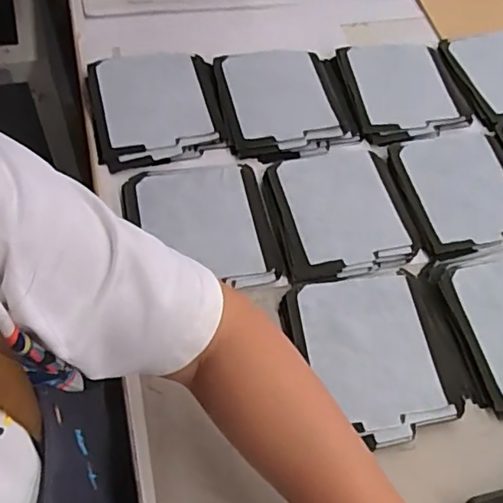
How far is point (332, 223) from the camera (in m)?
0.570
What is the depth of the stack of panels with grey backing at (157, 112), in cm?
61.9
